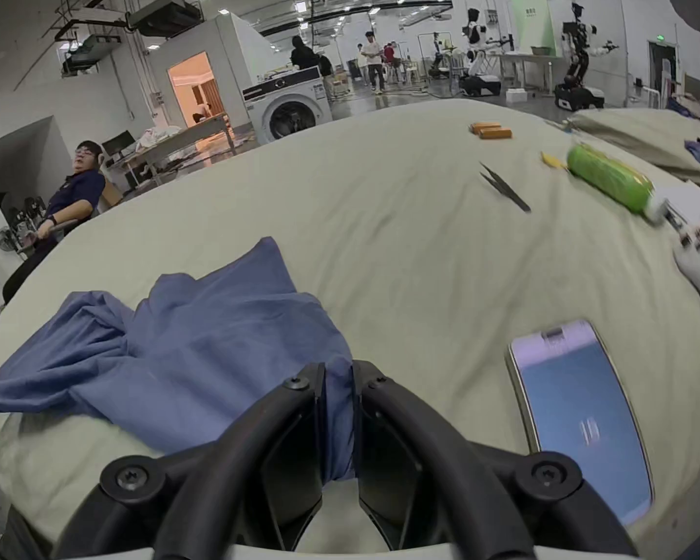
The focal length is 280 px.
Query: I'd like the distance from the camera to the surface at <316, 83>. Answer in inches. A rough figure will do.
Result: 64
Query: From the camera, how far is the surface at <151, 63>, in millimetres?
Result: 4130
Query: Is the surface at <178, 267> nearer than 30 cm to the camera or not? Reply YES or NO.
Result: NO
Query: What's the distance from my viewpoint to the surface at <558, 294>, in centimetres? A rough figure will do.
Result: 19
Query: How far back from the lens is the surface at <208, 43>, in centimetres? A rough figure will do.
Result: 424
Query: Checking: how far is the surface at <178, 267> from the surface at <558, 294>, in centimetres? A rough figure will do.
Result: 48
